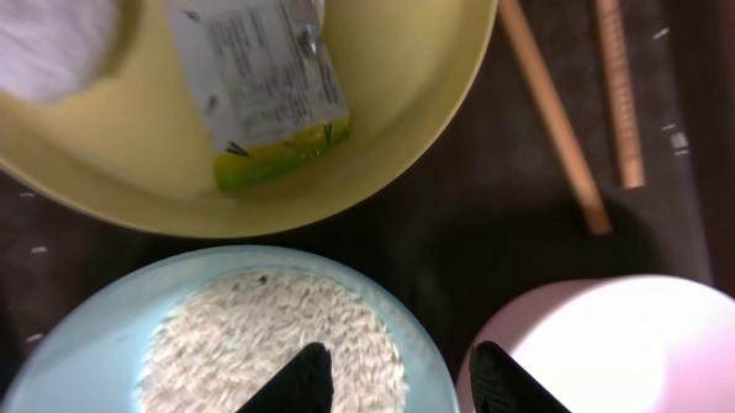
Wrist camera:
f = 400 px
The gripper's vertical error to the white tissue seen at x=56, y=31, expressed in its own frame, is 2.8 inches up.
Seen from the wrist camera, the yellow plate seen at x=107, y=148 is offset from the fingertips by 3.8 inches left.
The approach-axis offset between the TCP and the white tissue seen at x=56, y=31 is 2.3 inches.
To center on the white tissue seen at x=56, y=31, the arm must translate left.
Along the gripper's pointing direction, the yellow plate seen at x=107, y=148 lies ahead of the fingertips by 2.4 inches.
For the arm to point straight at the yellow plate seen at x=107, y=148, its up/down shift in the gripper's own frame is 1.4 inches up.
